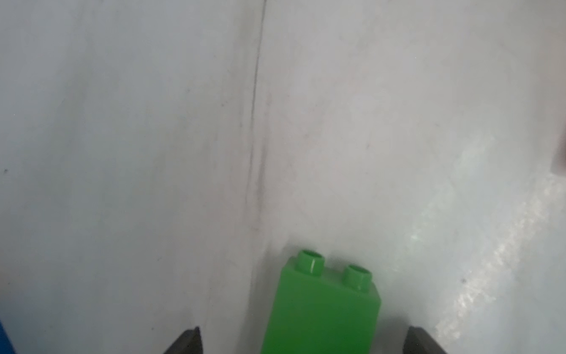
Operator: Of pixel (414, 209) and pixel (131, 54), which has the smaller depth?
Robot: pixel (414, 209)
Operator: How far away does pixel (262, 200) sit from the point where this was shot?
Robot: Its depth is about 10.5 cm.
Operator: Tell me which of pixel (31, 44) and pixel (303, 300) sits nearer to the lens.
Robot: Pixel (303, 300) is closer.
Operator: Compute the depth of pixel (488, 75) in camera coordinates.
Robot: Its depth is about 9.1 cm.
